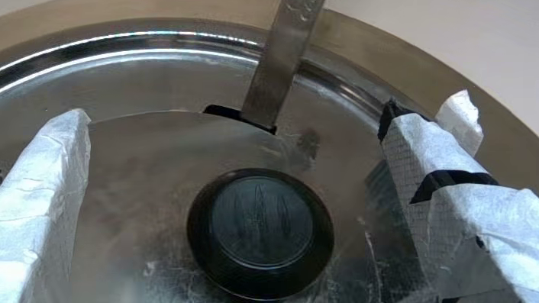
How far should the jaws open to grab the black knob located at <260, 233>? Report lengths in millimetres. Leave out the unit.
44
